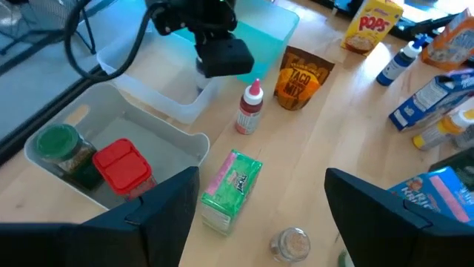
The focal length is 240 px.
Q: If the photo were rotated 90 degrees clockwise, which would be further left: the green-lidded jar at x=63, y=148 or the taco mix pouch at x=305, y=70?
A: the green-lidded jar
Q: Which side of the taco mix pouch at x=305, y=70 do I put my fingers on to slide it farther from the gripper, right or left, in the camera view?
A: left
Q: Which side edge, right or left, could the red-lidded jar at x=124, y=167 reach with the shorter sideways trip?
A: left
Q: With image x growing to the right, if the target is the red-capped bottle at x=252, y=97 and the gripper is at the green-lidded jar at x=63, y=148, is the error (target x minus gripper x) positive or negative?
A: positive
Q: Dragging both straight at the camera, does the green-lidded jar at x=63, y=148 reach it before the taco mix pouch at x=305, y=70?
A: yes
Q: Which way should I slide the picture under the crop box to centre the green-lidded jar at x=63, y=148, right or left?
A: right
